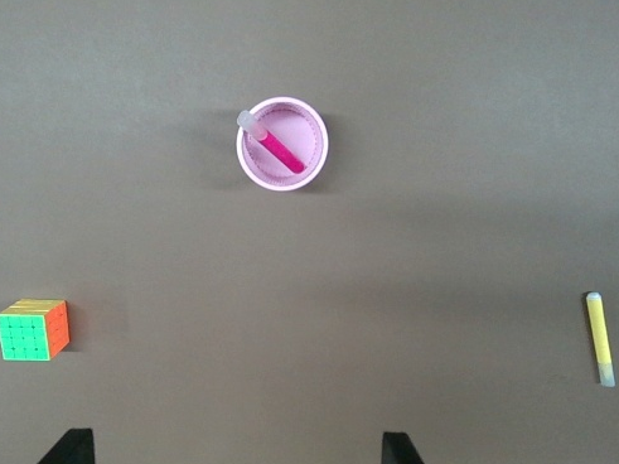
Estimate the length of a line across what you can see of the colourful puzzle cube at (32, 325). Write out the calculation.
Physical size ≈ 7.7 cm
Edges: (32, 299), (32, 359)
Apparent size = 359 - 299 = 60 px
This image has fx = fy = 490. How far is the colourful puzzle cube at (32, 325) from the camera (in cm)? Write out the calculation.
Depth = focal length * physical size / apparent size = 490 * 7.7 / 60 = 62.9 cm
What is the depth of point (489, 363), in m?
0.635
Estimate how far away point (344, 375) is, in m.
0.646
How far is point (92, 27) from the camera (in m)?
0.542
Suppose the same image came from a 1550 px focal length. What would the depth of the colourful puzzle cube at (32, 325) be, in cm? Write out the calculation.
Depth = focal length * physical size / apparent size = 1550 * 7.7 / 60 = 198.9 cm
